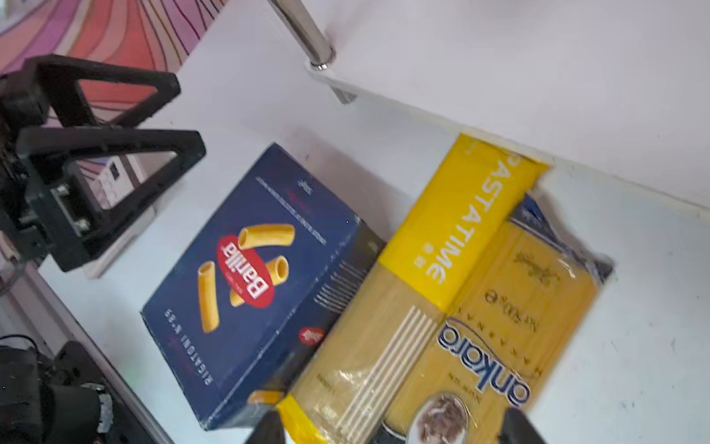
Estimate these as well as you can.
Prompt: How far is point x=478, y=12 beyond point x=174, y=86 as seen from the camera? Roughly is fine. Spell it out.
Response: seventy-six millimetres

Prompt: Work out how far point x=373, y=32 is from the camera's viewpoint. Roughly is fine. Spell it out.
Response: four hundred forty-four millimetres

Prompt: I'm trying to figure out if point x=4, y=178 or point x=161, y=51 is closer to the camera. Which?
Response: point x=4, y=178

Prompt: Find the depth of point x=421, y=275. Roughly is fine. Spell it out.
Response: three hundred seventy-seven millimetres

Prompt: Give the depth of point x=507, y=329 relative to the camera. Roughly is fine. Spell it out.
Response: three hundred thirty-nine millimetres

